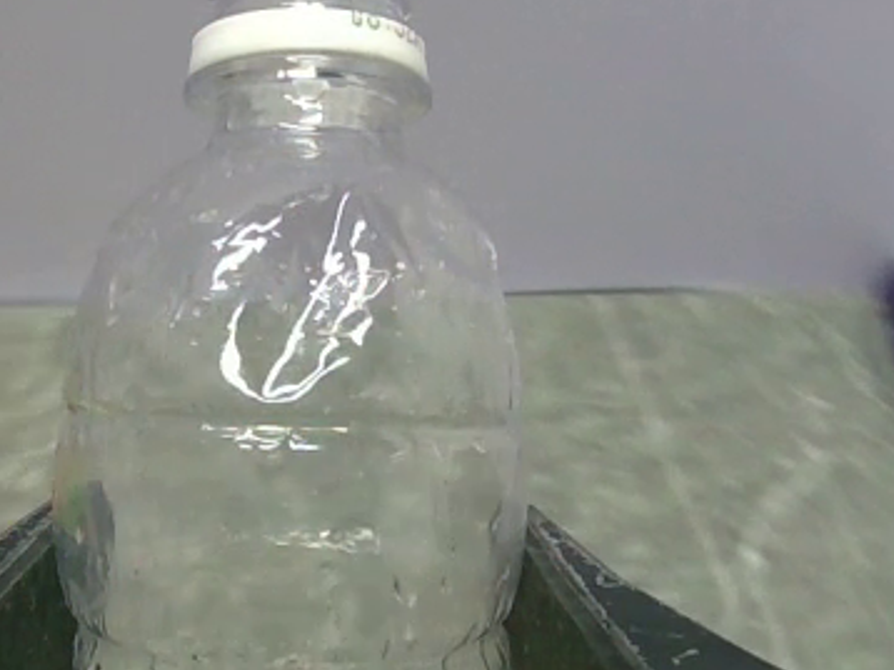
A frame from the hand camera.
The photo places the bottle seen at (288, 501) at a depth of 0.102m.
